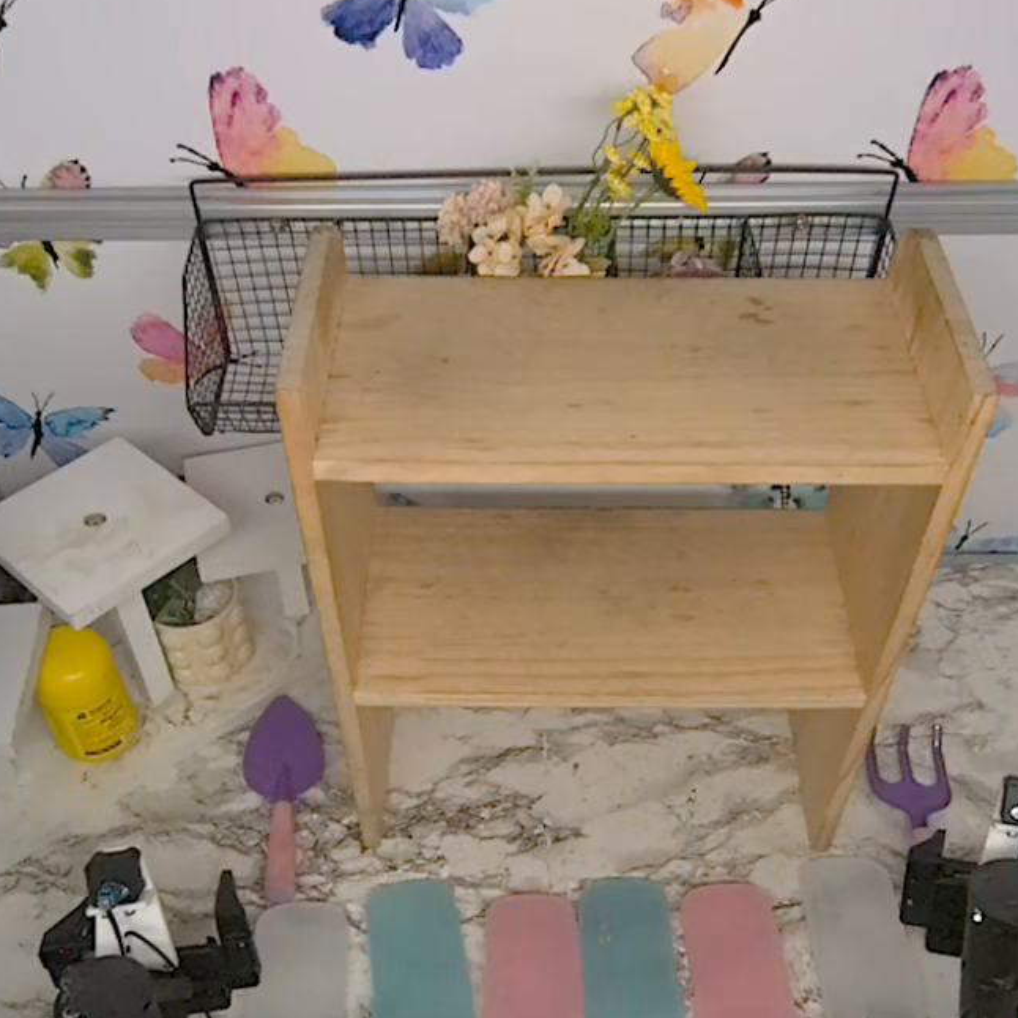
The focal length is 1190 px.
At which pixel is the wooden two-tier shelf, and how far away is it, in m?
(410, 402), 0.730 m
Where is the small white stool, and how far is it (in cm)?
(92, 538), 94.2 cm
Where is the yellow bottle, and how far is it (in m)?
(85, 697), 0.994 m
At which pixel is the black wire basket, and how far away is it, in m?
(234, 290), 0.988 m
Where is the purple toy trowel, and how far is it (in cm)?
(284, 747), 109.4 cm
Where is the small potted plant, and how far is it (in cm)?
(202, 626), 106.5 cm
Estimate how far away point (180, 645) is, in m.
1.068
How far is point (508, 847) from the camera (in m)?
1.024
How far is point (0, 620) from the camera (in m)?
0.976
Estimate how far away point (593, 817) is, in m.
1.049
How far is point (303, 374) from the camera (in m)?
0.665
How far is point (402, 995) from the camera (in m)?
0.925
